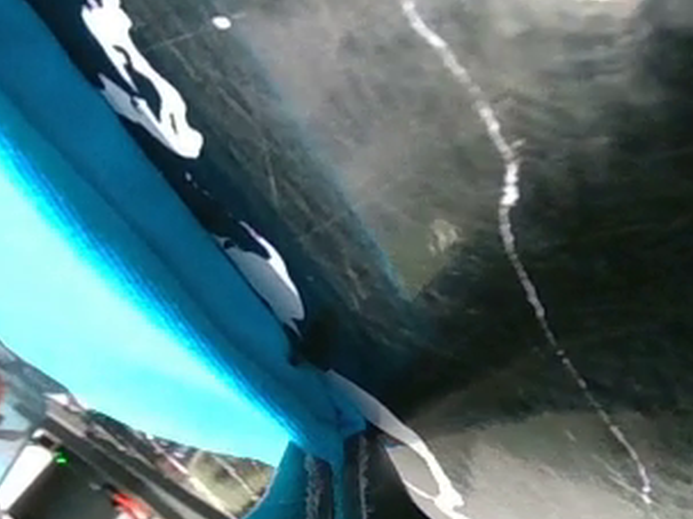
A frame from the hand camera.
how far away is the spot at pixel (x=65, y=261) from the camera in this shot Answer: 13.9cm
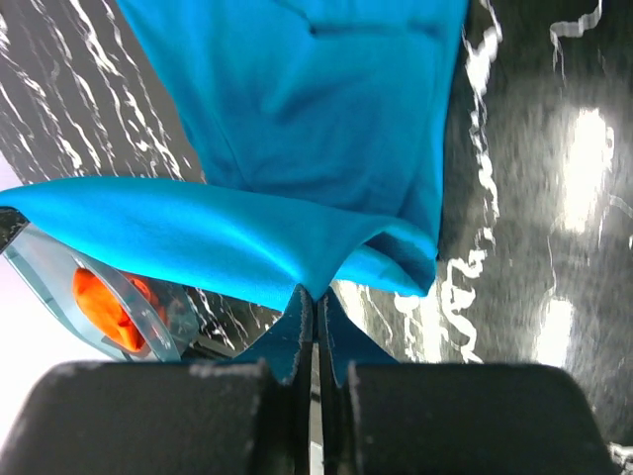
how far away is the spot at pixel (x=277, y=64) from the camera in this shot Answer: 24.2cm
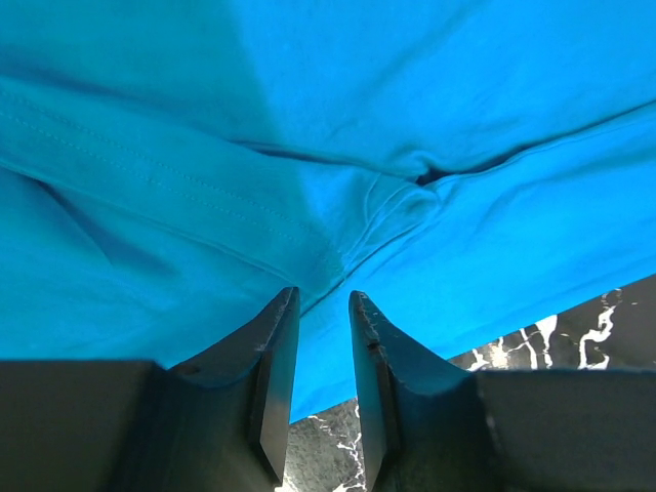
how far away is the spot at pixel (x=157, y=160) from the camera in this shot Answer: 14.9cm
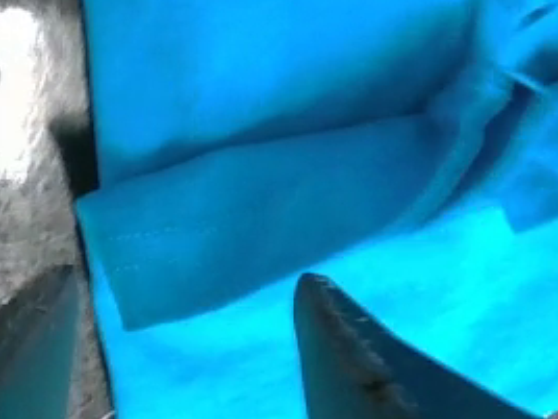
how far away is the spot at pixel (x=450, y=178) from the camera in this shot Answer: 21.8cm
